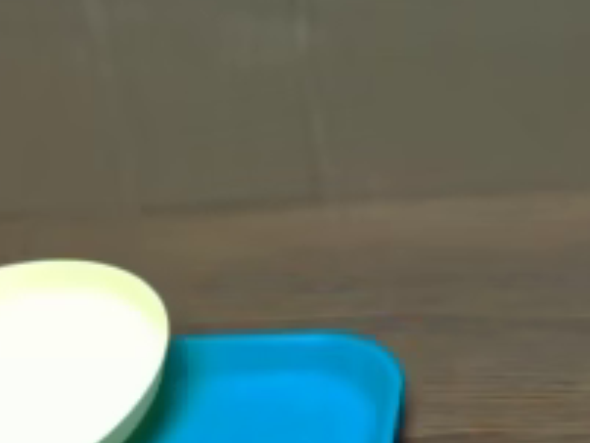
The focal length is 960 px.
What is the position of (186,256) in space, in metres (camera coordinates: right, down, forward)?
(-0.067, 0.022, 0.611)

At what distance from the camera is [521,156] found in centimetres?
60.9

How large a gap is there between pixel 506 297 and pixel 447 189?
0.480 ft

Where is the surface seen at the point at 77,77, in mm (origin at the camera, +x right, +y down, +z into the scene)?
(-148, -99, 669)

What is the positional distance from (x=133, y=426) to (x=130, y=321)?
86 mm

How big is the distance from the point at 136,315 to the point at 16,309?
3.14 inches

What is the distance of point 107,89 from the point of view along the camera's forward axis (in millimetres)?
668

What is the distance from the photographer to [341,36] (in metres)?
0.607

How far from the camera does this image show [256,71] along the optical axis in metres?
0.633

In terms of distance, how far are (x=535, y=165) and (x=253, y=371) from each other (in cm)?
24.9

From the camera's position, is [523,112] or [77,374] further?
[523,112]

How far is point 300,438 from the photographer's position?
1.369ft

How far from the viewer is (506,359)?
1.469ft

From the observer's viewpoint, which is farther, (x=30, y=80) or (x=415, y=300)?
(x=30, y=80)

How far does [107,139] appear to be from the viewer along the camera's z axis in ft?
2.241

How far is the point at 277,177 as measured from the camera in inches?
26.04

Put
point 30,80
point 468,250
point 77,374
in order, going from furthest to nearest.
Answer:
point 30,80
point 468,250
point 77,374

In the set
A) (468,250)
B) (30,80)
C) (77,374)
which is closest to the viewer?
(77,374)

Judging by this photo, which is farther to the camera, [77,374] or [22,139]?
[22,139]

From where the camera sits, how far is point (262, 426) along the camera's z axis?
0.429 m

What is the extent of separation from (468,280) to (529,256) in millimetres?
42

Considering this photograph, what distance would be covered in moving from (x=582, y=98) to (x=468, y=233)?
11.2 centimetres

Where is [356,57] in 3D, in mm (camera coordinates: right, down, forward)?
(40, -105, 611)
